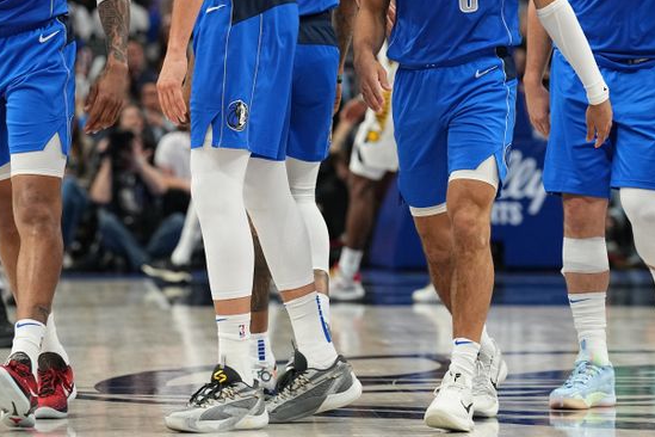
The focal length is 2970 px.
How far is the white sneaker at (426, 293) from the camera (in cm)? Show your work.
Edge pixels: (411, 297), (439, 297)
Physical size across the line of sight ≈ 19.9 cm
Size in the image = 439 − 411 = 28 px
Depth = focal length × physical size / size in the image = 2970 × 19.9 / 28 = 2110.8 cm
